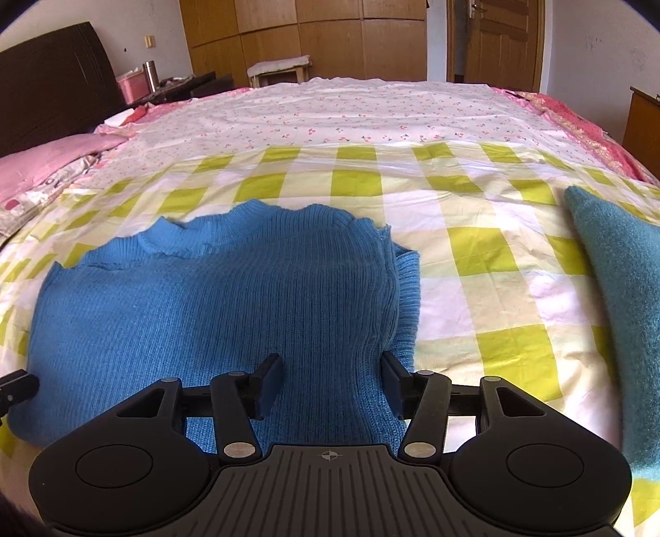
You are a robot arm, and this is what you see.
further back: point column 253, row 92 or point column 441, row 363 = point column 253, row 92
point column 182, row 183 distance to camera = 39.8 cm
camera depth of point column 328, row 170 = 35.6 cm
